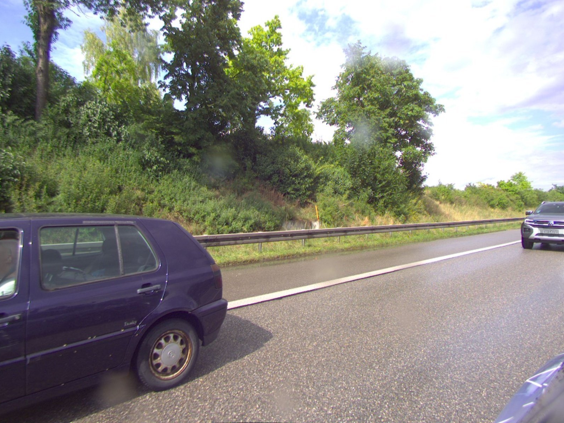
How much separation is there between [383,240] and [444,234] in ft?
19.2

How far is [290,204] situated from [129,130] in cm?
823

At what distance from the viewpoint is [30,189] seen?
8783 mm

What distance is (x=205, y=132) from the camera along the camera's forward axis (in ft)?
50.2

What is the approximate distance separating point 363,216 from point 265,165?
20.6 feet

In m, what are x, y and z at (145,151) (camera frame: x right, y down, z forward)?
(-5.34, -2.26, 13.27)

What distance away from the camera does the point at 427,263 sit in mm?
9414

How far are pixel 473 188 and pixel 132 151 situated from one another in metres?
54.1

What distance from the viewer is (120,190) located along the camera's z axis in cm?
1215

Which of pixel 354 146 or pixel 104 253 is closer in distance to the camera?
pixel 104 253

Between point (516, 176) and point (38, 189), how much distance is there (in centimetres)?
8840

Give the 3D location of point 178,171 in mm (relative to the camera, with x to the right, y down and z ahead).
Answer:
(-4222, -1579, 13962)

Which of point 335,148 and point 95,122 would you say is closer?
point 95,122

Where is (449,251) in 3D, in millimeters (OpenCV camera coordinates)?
(5629, 1305, 12265)

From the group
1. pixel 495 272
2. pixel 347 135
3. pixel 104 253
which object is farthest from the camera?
pixel 347 135

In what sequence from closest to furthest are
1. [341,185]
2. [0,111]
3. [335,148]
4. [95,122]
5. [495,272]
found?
[495,272] → [0,111] → [95,122] → [341,185] → [335,148]

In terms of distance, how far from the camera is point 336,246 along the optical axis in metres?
12.4

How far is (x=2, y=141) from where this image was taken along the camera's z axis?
34.1ft

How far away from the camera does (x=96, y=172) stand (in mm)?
10789

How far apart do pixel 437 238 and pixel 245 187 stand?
992 cm

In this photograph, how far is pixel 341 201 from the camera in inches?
779

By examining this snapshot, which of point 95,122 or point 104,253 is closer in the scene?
point 104,253

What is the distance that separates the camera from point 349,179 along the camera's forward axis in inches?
856
